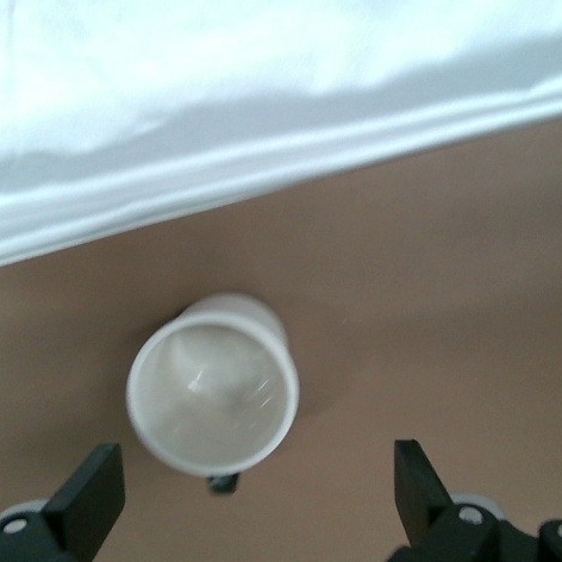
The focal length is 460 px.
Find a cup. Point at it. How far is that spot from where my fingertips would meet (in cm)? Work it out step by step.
Where the fingertips would meet: at (260, 448), depth ≈ 16.4 cm
Cup: at (212, 385), depth ≈ 33.1 cm
Ahead = object depth − fingertip depth = 33.1 − 16.4 = 16.7 cm
Right of the fingertips ≈ -4.6 cm
Down from the fingertips ≈ 1.5 cm
Total distance = √(ahead² + right² + down²) = √(16.7² + (-4.6)² + 1.5²) = 17.4 cm
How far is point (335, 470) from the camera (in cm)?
34.7
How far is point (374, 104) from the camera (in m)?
0.304
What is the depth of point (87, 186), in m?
0.312
